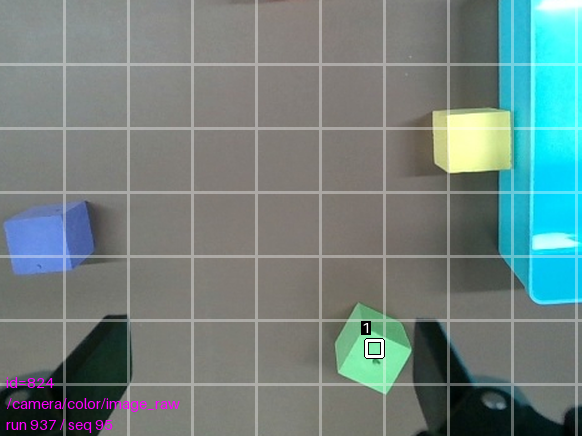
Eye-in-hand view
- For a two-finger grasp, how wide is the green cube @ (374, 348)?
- 3.3 inches
